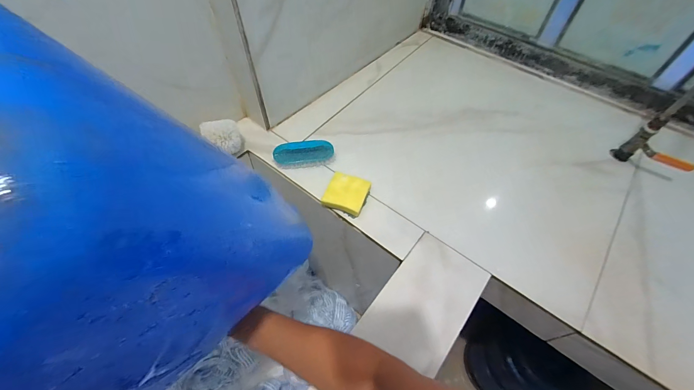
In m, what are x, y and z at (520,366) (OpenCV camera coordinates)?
(0.514, 0.509, 0.907)

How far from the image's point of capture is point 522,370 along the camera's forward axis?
0.90 metres

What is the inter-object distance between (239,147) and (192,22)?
228mm

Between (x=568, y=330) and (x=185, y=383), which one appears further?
(x=185, y=383)

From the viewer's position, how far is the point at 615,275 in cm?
50.6

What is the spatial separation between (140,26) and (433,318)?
0.63m

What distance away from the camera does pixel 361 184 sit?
1.904 feet

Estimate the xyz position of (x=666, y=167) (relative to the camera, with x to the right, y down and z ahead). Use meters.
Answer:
(0.625, -0.054, 0.599)

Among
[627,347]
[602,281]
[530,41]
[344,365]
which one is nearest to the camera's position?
[344,365]

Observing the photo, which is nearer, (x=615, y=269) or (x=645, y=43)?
(x=615, y=269)

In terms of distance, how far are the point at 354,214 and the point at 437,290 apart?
189mm

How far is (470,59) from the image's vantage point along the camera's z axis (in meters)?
0.85

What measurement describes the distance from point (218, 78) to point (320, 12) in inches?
9.77

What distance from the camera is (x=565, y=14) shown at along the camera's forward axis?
724mm

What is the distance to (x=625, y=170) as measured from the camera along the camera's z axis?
62.9 cm

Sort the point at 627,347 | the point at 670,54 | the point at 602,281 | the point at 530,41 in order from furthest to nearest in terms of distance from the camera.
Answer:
1. the point at 530,41
2. the point at 670,54
3. the point at 602,281
4. the point at 627,347

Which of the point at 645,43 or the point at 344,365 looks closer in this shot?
the point at 344,365

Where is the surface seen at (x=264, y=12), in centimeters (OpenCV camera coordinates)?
(-14.2, -31.8, 53.1)

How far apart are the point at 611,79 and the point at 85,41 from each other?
103.0 centimetres

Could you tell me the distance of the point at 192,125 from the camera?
1.966 feet

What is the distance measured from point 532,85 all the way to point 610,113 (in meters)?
0.18

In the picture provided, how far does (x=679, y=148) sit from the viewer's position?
0.74m

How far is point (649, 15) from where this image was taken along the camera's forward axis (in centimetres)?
65.9
